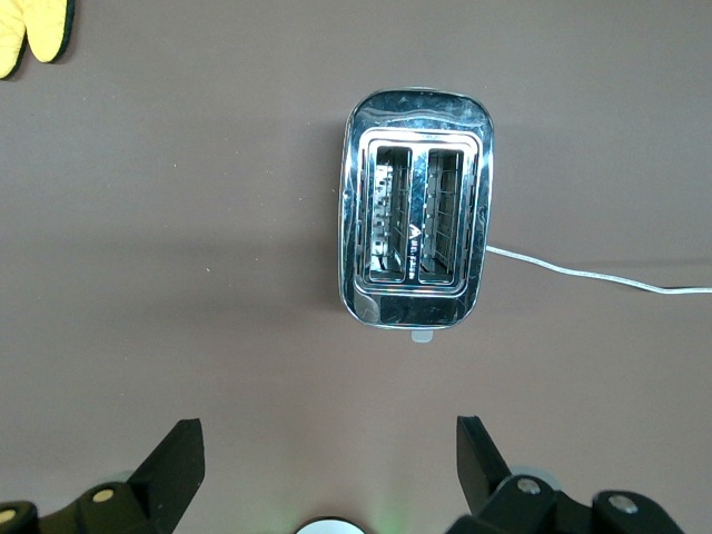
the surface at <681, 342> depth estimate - 653 mm
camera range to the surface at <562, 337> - 651 mm
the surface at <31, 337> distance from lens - 644 mm
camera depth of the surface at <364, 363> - 658 mm
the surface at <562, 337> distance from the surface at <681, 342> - 185 mm
